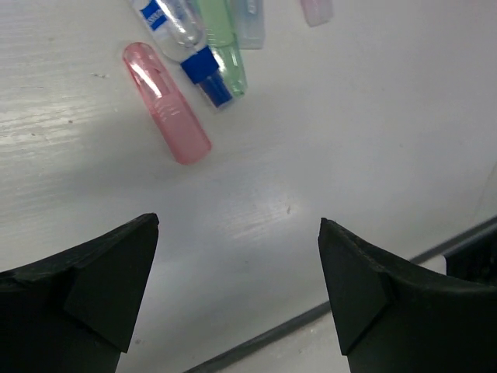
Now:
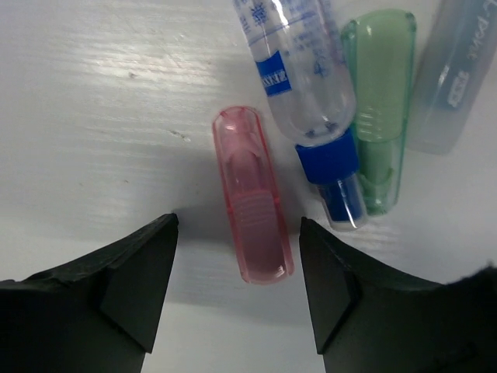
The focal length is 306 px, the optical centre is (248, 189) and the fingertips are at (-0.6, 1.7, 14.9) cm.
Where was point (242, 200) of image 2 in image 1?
[160, 102]
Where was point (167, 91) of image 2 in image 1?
[81, 45]
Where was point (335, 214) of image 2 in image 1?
[216, 101]
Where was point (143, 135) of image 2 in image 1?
[74, 81]
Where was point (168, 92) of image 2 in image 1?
[82, 45]
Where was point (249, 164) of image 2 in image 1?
[156, 78]
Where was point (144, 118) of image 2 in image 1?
[71, 68]
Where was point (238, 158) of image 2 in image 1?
[147, 75]
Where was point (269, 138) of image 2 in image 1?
[162, 62]
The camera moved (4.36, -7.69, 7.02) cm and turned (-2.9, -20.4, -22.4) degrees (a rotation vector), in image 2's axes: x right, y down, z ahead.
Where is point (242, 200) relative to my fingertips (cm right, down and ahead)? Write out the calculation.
Match in image 1: (160, 102)
Lens distortion: small
With the camera's turn undone = (160, 102) rotated by (2.9, 20.4, 22.4) degrees = (311, 81)
Parallax in y = 81 - 200 = -119 px
Pixels from centre = 81 - 189 = -108 px
Depth = (focal length * move down - pixels from centre * move ahead) / parallax = (306 * (-7.69) - (-108) * 7.02) / (-119) = (-2353.14 - (-758.16)) / (-119) = -1594.98 / (-119) = 13.4 cm
Right of the camera = (x - centre x) * depth / focal length = (242 - 248) * 13.4 / 306 = -0.3 cm
Down from the camera = (y - centre y) * depth / focal length = (200 - 189) * 13.4 / 306 = 0.5 cm
From the fingertips = (right, down, depth) - fingertips = (-0.3, 0.5, 13.4) - (-0.6, 1.7, 14.9) = (0.3, -1.2, -1.5) cm
Between the fingers? no
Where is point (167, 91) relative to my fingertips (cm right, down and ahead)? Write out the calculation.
Match in image 1: (81, 45)
Lens distortion: small
With the camera's turn undone = (81, 45) rotated by (2.9, 20.4, 22.4) degrees = (262, 9)
Parallax in x = 262 - 167 = 95 px
Pixels from centre = 262 - 248 = 14 px
Depth = (focal length * move right - pixels from centre * move ahead) / parallax = (306 * 4.36 - 14 * 7.02) / 95 = (1334.16 - 98.28) / 95 = 1235.88 / 95 = 13.0 cm
Right of the camera = (x - centre x) * depth / focal length = (167 - 248) * 13.0 / 306 = -3.4 cm
Down from the camera = (y - centre y) * depth / focal length = (91 - 189) * 13.0 / 306 = -4.2 cm
From the fingertips = (right, down, depth) - fingertips = (-3.4, -4.2, 13.0) - (-0.6, 1.7, 14.9) = (-2.8, -5.9, -1.9) cm
Between the fingers? no
